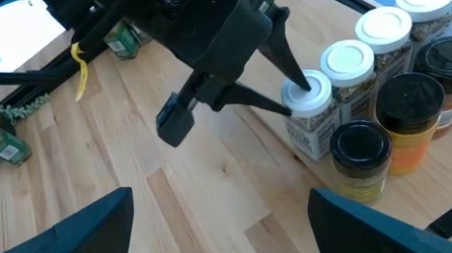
Query: Which side of the image, left or right, is farther from the white-lidded jar located at column 347, row 59?
Options: left | right
Result: left
Query: Is it false that the white-lidded jar located at column 347, row 59 sits right of the photo's centre?
Options: no | yes
Result: no
Query: For the longest reach from an image edge to the small jar located at column 411, row 95, should the arm enter from the right or left edge?
Options: right | left
Result: left
Query: Suppose the image is mirrored across its vertical midline. Is the small jar located at column 411, row 95 then right or left of centre?
Options: left | right
Result: left
